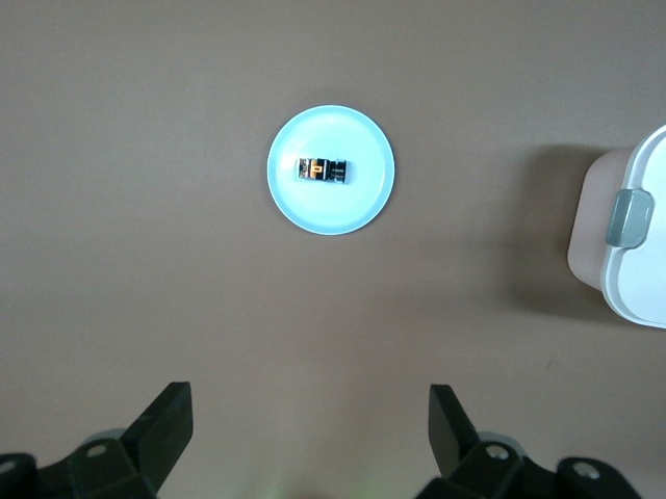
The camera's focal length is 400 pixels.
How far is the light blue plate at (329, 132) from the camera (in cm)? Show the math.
Real size ≈ 18.6 cm
Edge pixels: (330, 105), (330, 234)
Size in pixels = 234 - 105 = 129 px
Distance = focal length · real size / size in pixels = 400 · 18.6 / 129 = 57.7 cm
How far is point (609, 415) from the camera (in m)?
0.648
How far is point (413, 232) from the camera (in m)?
0.614
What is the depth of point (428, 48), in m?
0.571
